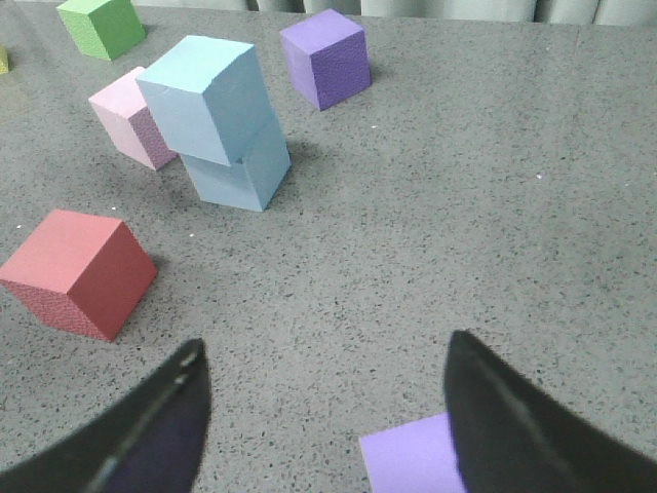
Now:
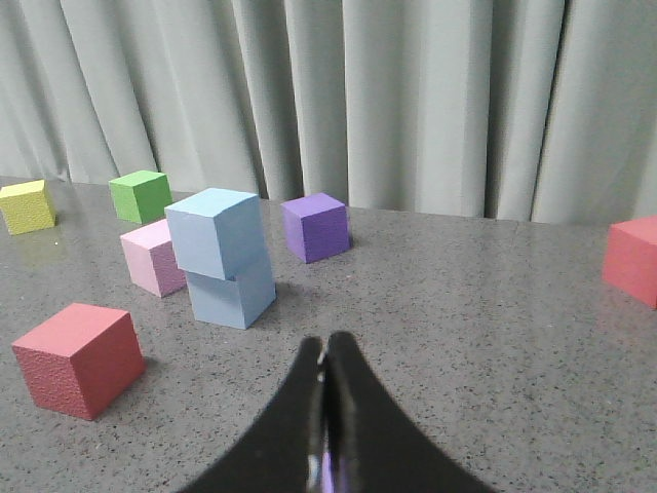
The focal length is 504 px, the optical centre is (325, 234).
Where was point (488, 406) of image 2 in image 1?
[557, 302]
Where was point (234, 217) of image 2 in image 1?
[229, 84]
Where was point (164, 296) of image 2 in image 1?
[159, 168]
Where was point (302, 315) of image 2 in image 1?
[325, 188]
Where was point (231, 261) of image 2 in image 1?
[234, 142]
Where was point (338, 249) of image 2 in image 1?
[357, 87]
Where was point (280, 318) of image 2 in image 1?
[301, 194]
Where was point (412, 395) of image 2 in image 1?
[467, 293]
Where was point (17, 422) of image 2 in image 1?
[31, 348]
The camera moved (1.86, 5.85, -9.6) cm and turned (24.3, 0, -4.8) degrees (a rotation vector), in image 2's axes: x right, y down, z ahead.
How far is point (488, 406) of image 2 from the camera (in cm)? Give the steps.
Same point in image 1: (557, 302)
Lens distortion: small
Corrected for the turn = (557, 302) rotated by (-24.3, 0, 4.8) degrees = (581, 573)
Parallax in y = 573 - 406 = 167 px
Pixels from centre = 573 - 234 = 339 px
Depth = (focal length * move down - pixels from centre * move ahead) / parallax = (504 * 5.85 - 339 * (-9.6)) / 167 = (2948.4 - (-3254.4)) / 167 = 6202.8 / 167 = 37.1 cm
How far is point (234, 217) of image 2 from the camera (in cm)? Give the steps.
Same point in image 1: (229, 84)
Lens distortion: small
Corrected for the turn = (229, 84) rotated by (-24.3, 0, 4.8) degrees = (236, 295)
Parallax in y = 295 - 217 = 78 px
Pixels from centre = 295 - 234 = 61 px
Depth = (focal length * move down - pixels from centre * move ahead) / parallax = (504 * 5.85 - 61 * (-9.6)) / 78 = (2948.4 - (-585.6)) / 78 = 3534 / 78 = 45.3 cm
